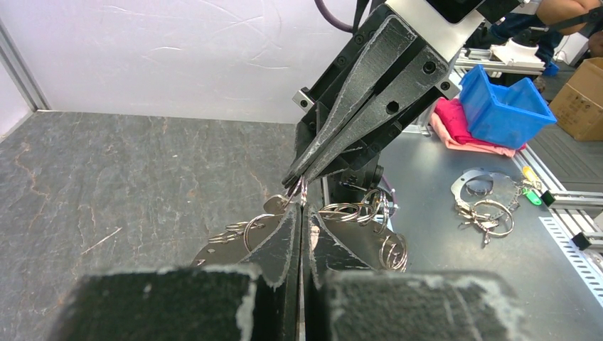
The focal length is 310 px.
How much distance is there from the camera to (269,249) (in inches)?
3.62

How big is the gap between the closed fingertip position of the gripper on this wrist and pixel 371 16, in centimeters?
13.6

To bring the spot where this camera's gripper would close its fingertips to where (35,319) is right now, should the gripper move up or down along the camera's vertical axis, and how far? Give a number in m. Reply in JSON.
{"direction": "down", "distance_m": 0.188}

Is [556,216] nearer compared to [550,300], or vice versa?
[550,300]

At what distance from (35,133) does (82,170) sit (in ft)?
0.642

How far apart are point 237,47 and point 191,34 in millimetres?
105

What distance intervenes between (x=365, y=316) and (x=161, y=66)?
0.841m

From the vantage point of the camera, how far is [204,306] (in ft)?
0.103

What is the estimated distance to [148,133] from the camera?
73.9cm

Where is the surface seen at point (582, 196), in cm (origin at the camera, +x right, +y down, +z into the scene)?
(62.2, 5.6, 68.7)

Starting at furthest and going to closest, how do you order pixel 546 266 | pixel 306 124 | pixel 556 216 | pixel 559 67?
pixel 559 67, pixel 556 216, pixel 546 266, pixel 306 124

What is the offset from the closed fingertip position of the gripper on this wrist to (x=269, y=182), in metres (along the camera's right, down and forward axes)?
(-0.078, 0.006, 0.508)

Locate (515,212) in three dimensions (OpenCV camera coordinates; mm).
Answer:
(452, 89, 660)

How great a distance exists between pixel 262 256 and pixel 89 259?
1.796ft

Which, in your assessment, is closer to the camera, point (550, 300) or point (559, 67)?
point (550, 300)

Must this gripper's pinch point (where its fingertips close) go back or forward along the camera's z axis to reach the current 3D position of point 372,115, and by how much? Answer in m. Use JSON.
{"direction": "forward", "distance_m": 0.038}

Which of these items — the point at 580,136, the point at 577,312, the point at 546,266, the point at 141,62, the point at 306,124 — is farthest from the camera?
the point at 580,136

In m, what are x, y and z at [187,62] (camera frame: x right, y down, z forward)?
(-0.287, -0.263, 0.738)

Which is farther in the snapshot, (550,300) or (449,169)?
(449,169)

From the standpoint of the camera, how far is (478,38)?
1469 millimetres

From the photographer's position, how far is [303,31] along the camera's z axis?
2.284 feet

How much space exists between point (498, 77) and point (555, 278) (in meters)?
0.946

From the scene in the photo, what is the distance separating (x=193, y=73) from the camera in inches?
29.81

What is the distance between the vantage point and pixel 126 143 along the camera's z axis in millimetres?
704

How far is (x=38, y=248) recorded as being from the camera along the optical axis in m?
0.502

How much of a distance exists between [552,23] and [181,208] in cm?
134.0

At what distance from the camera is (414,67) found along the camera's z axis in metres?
0.187
